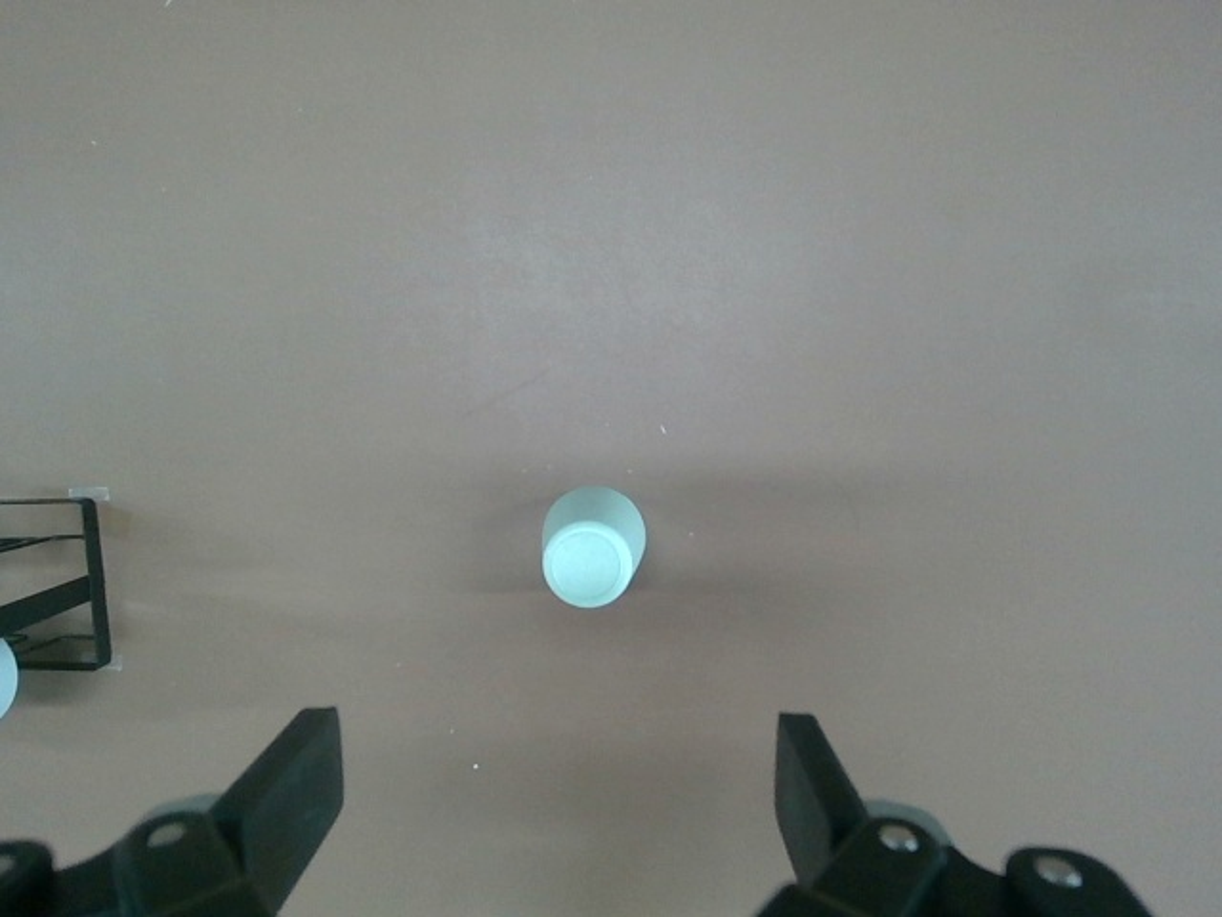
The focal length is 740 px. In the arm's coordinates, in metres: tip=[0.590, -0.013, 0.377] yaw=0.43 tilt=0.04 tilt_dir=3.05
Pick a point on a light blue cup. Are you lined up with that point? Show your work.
Light blue cup: at (592, 526)
Where the gripper would land: (611, 496)
Gap right in the image ≈ -0.010 m
Gap up in the image ≈ -0.010 m
Image right, in the arm's axes = (cos(yaw), sin(yaw)) = (cos(0.43), sin(0.43)) = (0.909, 0.417)
Image up, in the arm's axes = (-sin(yaw), cos(yaw)) = (-0.417, 0.909)
Move = gap right × image right + gap up × image up = -0.010 × (0.909, 0.417) + (-0.010) × (-0.417, 0.909) = (-0.005, -0.013) m
New position = tip + move = (0.590, -0.013) + (-0.005, -0.013) = (0.585, -0.026) m
Distance to move = √((-0.005)² + (-0.013)²) = 0.014 m
Lined up (within 0.02 m)? 0.014 < 0.02, so yes
